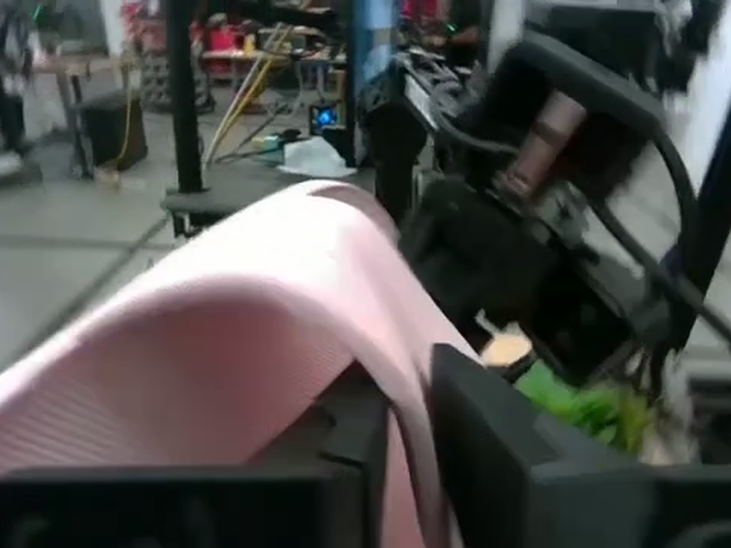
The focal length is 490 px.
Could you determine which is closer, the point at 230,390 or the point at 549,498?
the point at 549,498

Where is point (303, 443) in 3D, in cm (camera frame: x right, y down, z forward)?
(-0.8, 2.2, 6.2)

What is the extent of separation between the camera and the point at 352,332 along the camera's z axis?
8.0 centimetres

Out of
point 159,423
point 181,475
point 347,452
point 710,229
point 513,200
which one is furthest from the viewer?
point 710,229

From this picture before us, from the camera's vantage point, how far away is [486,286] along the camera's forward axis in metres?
0.201

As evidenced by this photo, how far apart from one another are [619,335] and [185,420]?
0.185 metres

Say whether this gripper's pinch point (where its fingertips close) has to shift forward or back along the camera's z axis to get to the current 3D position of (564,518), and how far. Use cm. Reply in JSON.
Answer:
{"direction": "back", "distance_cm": 6.0}

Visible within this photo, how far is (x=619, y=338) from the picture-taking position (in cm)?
21.9

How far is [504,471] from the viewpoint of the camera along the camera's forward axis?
64 millimetres

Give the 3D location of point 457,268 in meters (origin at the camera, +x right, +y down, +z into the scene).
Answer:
(0.038, -0.002, 0.203)

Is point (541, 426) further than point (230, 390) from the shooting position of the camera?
No

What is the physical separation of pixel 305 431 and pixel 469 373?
3.5cm

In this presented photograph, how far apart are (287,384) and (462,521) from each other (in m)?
0.067

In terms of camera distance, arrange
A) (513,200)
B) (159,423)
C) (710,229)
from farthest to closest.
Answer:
(710,229) → (513,200) → (159,423)

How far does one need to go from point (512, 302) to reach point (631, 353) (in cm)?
6.5

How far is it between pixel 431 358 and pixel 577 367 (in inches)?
6.08

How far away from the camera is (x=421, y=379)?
0.092 m

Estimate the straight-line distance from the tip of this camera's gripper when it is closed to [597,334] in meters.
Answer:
0.149

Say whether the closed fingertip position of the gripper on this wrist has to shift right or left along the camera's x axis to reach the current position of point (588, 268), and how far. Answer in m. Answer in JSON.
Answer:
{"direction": "right", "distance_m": 0.091}

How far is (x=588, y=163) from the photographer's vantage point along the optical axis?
7.38 inches

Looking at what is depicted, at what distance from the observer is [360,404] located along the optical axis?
7.5cm

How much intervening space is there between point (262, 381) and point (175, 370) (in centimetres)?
2.4

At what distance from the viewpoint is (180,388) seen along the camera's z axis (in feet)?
0.405

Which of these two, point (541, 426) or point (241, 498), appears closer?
point (241, 498)

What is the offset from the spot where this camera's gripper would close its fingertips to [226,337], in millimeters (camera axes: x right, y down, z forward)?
(-46, -4, 18)

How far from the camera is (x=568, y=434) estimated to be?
0.214ft

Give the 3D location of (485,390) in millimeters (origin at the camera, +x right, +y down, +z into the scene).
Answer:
(20, 19, 81)
